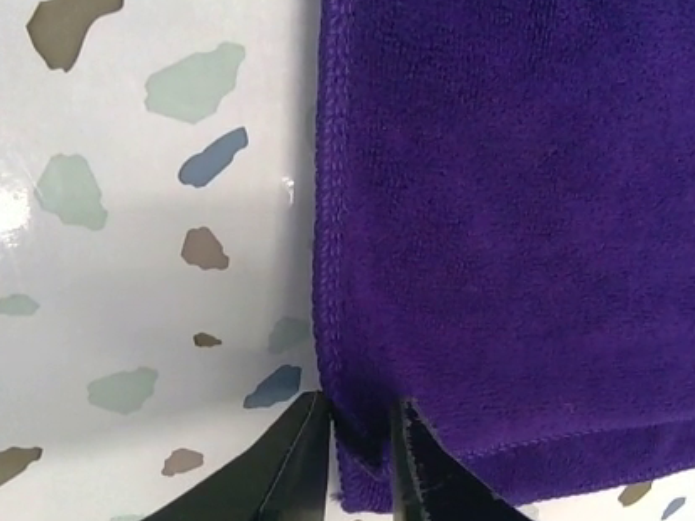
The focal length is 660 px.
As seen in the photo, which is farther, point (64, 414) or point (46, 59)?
point (64, 414)

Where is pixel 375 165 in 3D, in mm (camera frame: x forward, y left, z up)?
(142, -6, 20)

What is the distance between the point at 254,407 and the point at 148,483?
0.03 metres

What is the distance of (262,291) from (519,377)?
73mm

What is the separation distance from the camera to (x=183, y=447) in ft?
0.52

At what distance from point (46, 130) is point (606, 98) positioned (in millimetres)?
119

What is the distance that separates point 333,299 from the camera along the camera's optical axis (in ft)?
0.48

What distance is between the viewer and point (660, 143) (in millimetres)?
158

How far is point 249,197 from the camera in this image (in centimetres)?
14.1

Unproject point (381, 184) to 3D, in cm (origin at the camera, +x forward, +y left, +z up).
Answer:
(14.4, -0.8, 1.6)

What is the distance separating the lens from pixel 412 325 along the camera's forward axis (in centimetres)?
15.8

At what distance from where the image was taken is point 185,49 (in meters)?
0.13

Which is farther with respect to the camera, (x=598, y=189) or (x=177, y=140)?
(x=598, y=189)

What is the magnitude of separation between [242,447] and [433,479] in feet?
0.27

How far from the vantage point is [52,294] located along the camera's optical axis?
0.451ft

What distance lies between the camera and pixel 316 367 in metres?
0.16

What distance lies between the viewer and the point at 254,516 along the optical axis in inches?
3.16

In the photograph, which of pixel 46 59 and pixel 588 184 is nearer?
pixel 46 59

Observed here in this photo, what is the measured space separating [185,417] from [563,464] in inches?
4.45

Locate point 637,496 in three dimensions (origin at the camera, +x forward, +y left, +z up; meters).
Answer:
(0.216, -0.101, -0.082)

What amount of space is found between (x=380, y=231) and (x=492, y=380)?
54 mm
